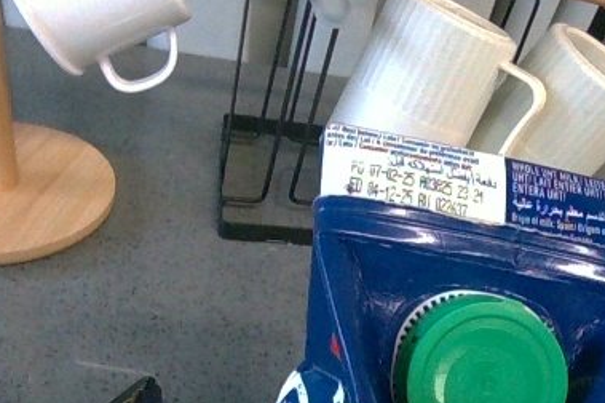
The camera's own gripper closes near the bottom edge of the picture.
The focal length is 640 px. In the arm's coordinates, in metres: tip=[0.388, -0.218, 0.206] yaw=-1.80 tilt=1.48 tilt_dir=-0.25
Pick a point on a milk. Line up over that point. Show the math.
Milk: pixel (476, 275)
Spot straight below the gripper: (414, 397)
Gap right in the image: about 0.009 m
Gap up in the image: about 0.020 m
Image right, in the arm's axes = (cos(yaw), sin(yaw)) = (cos(-1.80), sin(-1.80)) = (-0.227, -0.974)
Image up, in the arm's axes = (-sin(yaw), cos(yaw)) = (0.974, -0.227)
Move = gap right * image right + gap up * image up = 0.009 * (-0.227, -0.974) + 0.020 * (0.974, -0.227) = (0.017, -0.013) m
New position = tip + move = (0.388, -0.218) + (0.017, -0.013) = (0.405, -0.231) m
Length of the move = sqrt(0.017^2 + (-0.013)^2) = 0.021 m
Lined up already (within 0.02 m)? 0.021 >= 0.02, so no
